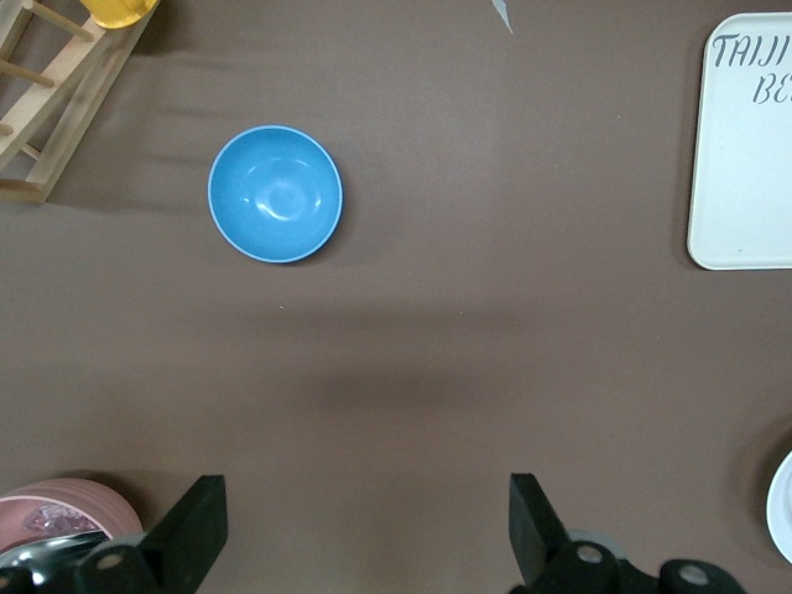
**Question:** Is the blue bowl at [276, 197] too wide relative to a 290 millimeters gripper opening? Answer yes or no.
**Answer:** No.

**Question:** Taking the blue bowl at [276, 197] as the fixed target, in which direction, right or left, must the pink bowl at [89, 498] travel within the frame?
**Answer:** right

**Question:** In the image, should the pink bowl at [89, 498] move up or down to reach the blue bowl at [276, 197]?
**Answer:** up

